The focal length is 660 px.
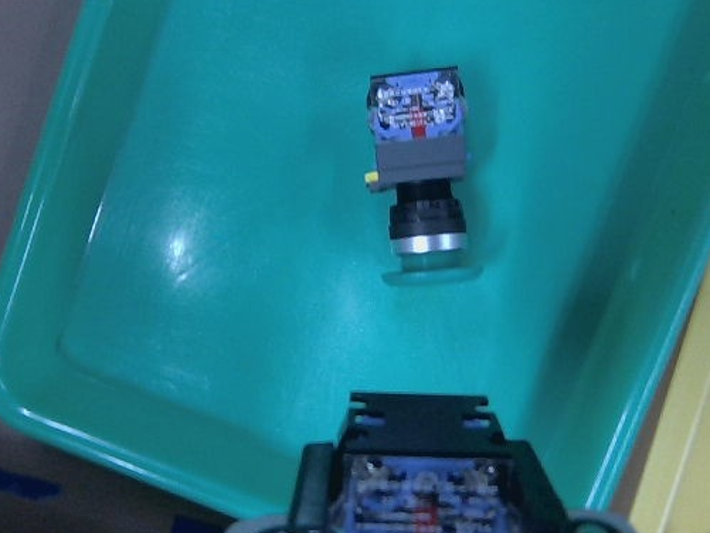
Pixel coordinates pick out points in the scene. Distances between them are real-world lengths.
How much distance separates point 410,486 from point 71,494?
217 millimetres

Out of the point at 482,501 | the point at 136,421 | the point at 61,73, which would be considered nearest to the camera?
the point at 482,501

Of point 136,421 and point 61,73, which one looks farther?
point 136,421

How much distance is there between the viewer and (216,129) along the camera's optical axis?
269mm

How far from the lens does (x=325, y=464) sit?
136 millimetres

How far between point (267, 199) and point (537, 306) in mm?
119

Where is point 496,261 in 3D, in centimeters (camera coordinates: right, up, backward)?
(5.8, 0.2, -26.8)

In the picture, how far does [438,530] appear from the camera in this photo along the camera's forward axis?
4.70 inches

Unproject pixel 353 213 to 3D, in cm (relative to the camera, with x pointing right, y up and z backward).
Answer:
(-0.1, 2.2, -27.1)

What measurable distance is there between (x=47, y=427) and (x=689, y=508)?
10.34 inches

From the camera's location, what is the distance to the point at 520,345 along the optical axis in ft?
0.89

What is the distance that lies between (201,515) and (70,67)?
19.2cm

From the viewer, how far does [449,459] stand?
0.436ft

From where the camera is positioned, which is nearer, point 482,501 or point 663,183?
point 482,501

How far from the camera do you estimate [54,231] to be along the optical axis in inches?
10.34

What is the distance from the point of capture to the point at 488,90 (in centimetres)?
26.2

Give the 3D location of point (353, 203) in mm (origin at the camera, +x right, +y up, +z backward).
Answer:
(-1, 26, -270)

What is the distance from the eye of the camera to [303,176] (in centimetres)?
27.0

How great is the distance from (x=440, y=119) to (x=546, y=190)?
0.06m

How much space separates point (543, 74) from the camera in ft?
0.85

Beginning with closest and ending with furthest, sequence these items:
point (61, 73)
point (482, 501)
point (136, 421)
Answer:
point (482, 501)
point (61, 73)
point (136, 421)

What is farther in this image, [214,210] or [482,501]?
[214,210]

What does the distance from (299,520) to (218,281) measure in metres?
0.17
